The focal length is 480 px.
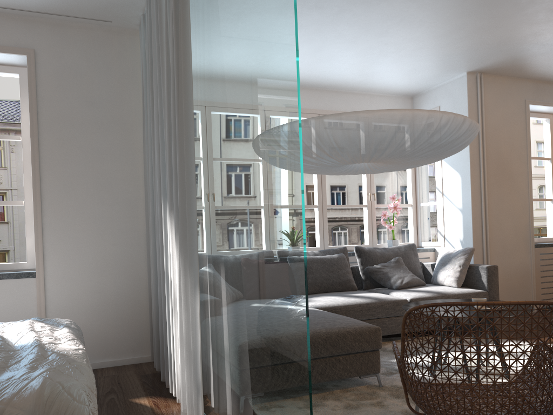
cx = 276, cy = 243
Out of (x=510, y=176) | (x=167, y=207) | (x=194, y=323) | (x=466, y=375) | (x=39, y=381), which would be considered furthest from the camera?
(x=510, y=176)

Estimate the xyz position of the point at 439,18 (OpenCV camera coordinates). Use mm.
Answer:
(1367, -1886, 4009)

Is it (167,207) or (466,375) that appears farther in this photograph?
(466,375)

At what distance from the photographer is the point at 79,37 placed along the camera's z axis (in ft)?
12.6

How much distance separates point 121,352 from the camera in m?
3.95

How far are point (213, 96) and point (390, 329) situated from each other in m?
2.78

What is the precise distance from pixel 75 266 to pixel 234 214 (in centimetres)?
229

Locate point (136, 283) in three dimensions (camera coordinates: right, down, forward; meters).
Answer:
(-1.17, 0.34, 4.00)

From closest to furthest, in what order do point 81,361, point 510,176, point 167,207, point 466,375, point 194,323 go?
point 81,361, point 194,323, point 167,207, point 466,375, point 510,176

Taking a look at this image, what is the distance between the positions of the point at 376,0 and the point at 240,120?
7.86 ft

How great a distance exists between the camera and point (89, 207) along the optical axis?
3.87 metres

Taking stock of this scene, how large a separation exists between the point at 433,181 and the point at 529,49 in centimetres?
5419

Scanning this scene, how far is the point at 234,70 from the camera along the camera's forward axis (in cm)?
197

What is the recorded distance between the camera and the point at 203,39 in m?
2.42

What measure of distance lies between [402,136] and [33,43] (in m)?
2.98

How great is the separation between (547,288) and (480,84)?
258 centimetres

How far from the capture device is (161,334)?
3.26 m

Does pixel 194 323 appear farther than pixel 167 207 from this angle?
No

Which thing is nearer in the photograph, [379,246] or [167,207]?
[167,207]

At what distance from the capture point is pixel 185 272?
2.39 m

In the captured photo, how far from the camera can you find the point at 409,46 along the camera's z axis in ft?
15.0

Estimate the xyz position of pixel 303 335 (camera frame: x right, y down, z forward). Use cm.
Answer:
(8, 28, 144)

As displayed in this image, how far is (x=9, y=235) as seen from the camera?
180ft
